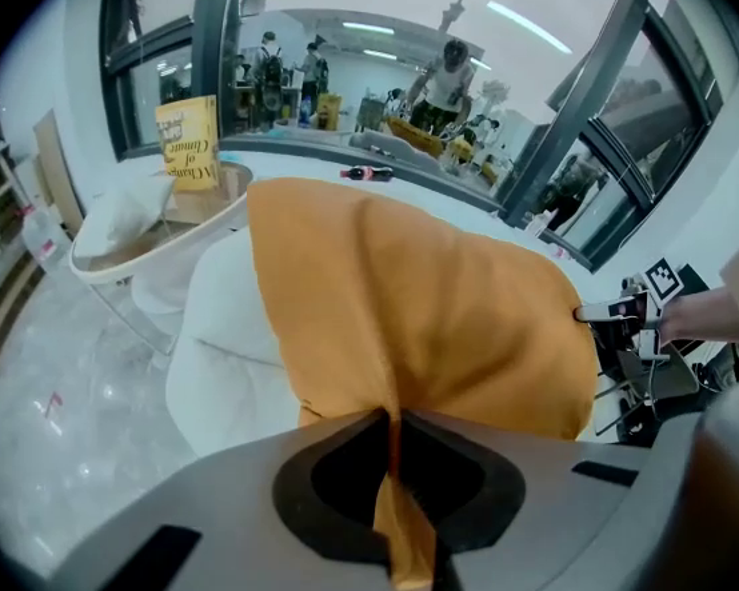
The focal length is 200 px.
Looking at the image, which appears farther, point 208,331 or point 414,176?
point 414,176

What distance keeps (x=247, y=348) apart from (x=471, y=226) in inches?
34.43

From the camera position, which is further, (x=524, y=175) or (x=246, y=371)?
(x=524, y=175)

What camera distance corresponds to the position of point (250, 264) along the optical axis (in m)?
0.365

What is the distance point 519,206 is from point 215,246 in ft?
4.025

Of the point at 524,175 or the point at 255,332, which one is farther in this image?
the point at 524,175

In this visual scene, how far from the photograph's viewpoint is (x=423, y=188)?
0.893 metres

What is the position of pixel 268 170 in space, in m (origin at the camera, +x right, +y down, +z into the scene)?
(-0.408, -0.506, 0.715)

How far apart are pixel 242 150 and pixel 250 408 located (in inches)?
45.92

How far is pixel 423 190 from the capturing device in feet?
2.892

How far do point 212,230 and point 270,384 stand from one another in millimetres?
342

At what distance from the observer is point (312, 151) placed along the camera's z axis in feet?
2.766

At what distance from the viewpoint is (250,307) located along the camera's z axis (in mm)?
339

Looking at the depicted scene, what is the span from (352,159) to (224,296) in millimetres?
836

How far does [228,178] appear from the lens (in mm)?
523

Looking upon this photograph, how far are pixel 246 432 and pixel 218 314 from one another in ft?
0.701

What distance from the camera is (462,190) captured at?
2.913 ft

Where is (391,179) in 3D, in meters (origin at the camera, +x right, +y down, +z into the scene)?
(0.093, -0.537, 0.866)

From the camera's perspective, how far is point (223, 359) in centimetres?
32.5

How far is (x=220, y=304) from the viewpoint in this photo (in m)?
0.330

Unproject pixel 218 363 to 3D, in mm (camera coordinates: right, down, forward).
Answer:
(-280, 119, 315)
